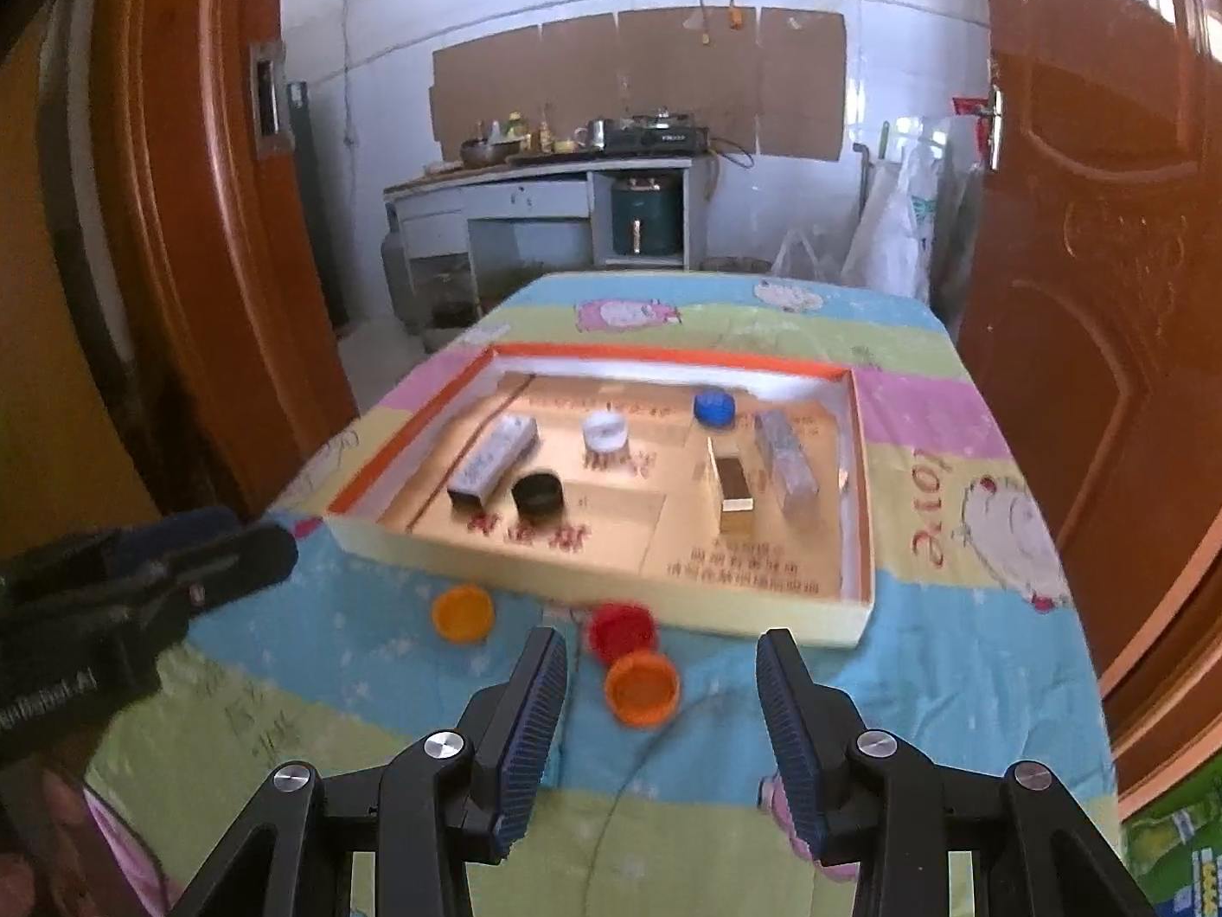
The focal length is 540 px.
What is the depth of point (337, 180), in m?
2.051
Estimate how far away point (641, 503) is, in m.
0.307
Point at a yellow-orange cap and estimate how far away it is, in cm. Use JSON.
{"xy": [461, 615], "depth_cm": 24.2}
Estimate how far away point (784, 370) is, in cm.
38.4
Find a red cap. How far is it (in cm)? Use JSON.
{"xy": [620, 627], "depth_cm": 23.3}
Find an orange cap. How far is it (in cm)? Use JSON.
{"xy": [643, 682], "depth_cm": 21.3}
